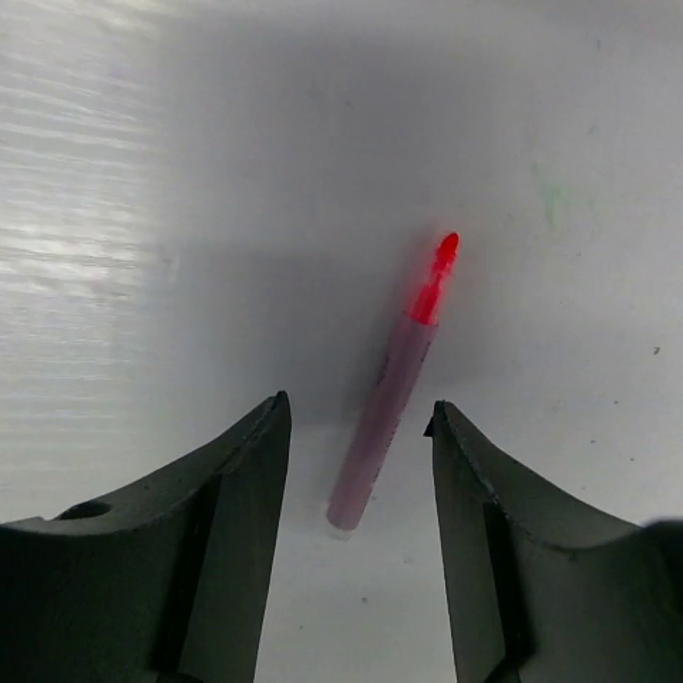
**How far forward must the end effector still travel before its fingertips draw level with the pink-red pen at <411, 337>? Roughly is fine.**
about 0.03 meters

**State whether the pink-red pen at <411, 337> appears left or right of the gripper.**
right

